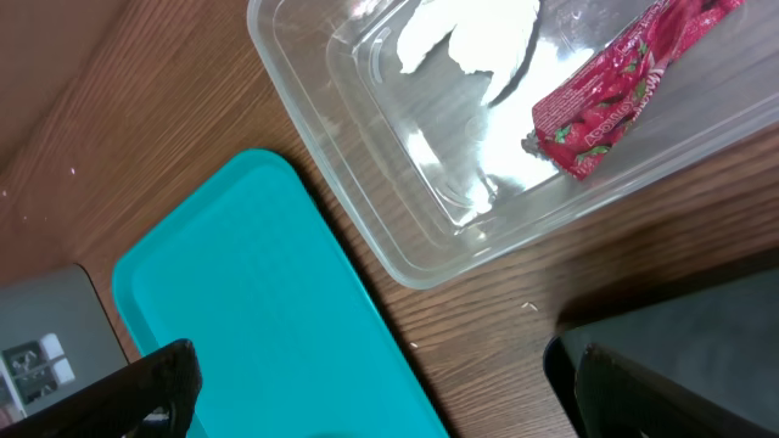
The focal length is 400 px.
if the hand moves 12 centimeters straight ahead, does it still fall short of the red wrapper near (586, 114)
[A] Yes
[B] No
[A] Yes
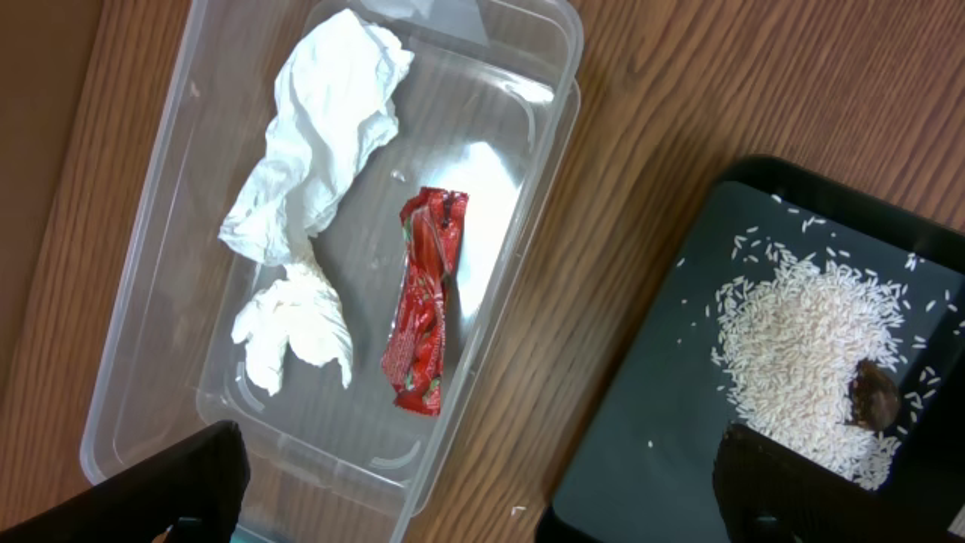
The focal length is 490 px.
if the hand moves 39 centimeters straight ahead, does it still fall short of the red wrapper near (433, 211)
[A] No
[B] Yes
[A] No
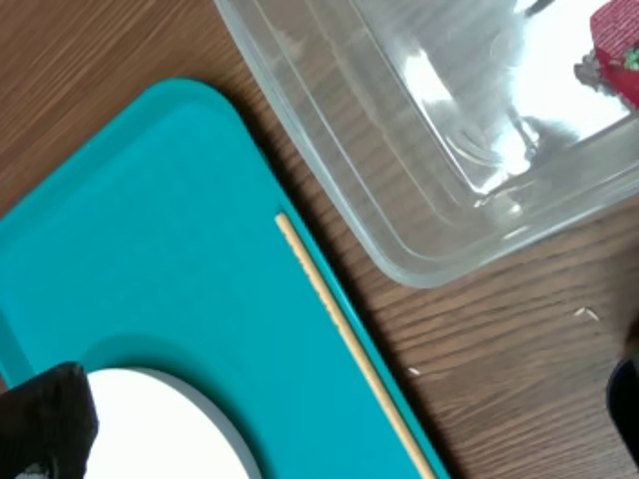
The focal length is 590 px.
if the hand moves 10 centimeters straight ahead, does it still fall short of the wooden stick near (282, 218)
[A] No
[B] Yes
[B] Yes
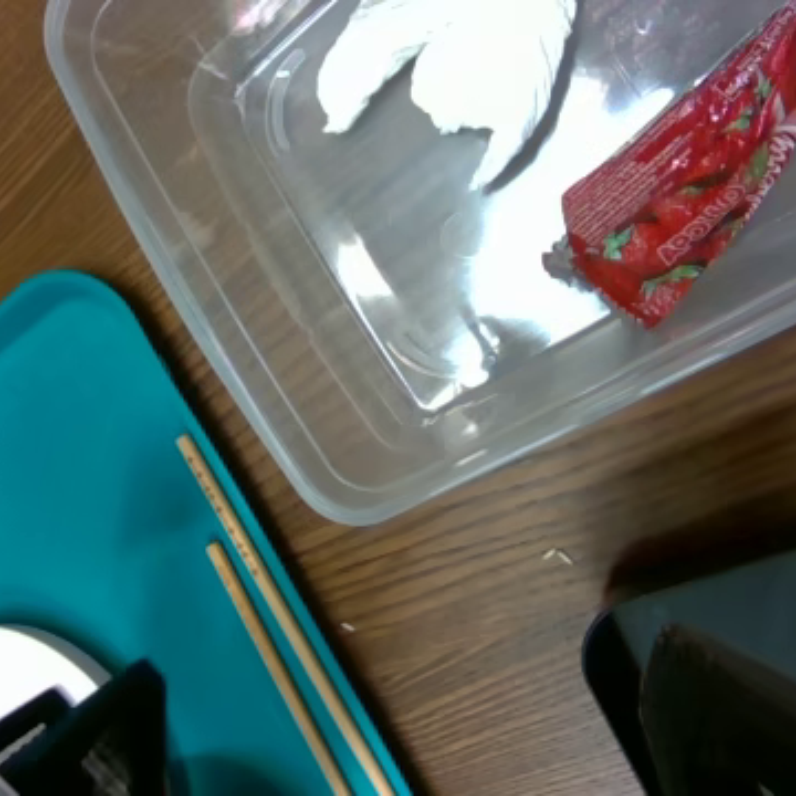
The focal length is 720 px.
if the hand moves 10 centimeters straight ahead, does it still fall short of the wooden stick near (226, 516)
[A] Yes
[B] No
[A] Yes
